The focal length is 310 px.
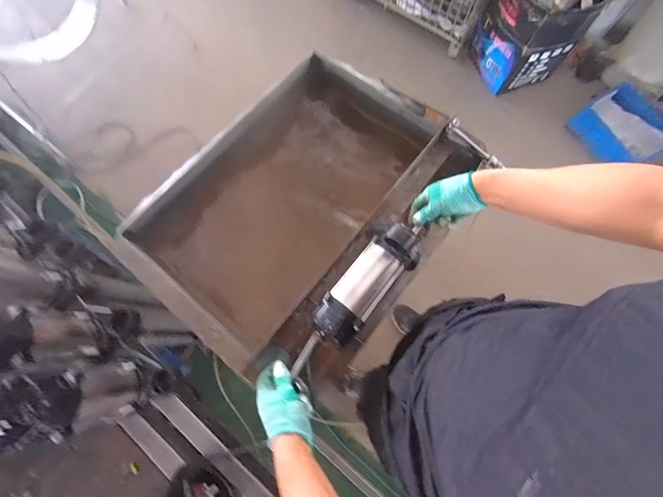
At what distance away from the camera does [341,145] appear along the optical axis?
2.954 feet

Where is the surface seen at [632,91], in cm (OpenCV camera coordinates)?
(152.7, -79.3, 155.6)

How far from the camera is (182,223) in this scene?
0.79 meters

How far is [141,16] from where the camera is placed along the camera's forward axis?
1.78 m

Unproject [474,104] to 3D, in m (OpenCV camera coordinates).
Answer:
(0.864, -0.869, 1.858)

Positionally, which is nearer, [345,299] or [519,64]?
[345,299]

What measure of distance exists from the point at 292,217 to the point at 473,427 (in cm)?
67.9

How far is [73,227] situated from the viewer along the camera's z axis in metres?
1.34

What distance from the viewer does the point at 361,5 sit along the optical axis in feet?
5.94

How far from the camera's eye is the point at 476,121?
1909mm

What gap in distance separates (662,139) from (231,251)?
1943mm

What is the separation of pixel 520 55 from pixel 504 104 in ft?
1.26

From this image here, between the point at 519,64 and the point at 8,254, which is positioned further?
the point at 519,64

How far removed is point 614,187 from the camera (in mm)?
379

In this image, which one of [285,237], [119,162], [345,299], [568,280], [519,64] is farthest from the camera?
[119,162]

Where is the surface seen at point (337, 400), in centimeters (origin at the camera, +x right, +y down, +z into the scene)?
(2.6, 65.2, 131.8)

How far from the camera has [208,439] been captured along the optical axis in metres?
0.57

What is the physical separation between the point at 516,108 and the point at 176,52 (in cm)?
210.1

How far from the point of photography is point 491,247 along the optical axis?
1263 mm

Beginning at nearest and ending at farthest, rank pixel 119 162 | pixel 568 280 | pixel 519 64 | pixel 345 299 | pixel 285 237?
pixel 345 299
pixel 285 237
pixel 568 280
pixel 519 64
pixel 119 162

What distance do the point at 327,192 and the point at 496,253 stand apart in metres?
0.81

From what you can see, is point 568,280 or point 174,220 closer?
point 174,220

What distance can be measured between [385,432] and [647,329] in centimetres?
41.3
